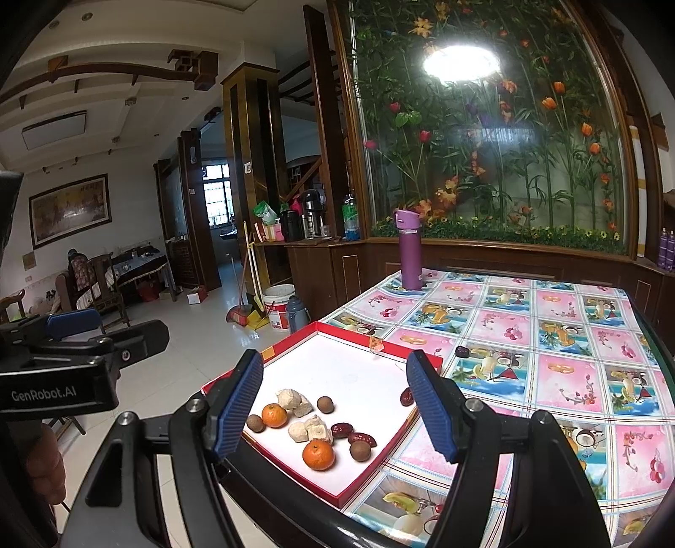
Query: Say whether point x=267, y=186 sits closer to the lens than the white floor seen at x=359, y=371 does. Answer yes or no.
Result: no
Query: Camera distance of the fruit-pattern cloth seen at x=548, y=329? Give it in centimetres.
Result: 39.5 cm
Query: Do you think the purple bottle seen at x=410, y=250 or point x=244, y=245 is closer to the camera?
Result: the purple bottle seen at x=410, y=250
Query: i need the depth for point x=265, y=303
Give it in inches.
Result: 84.8 in
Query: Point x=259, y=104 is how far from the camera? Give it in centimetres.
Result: 195.1 cm
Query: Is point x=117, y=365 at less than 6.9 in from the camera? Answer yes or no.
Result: yes
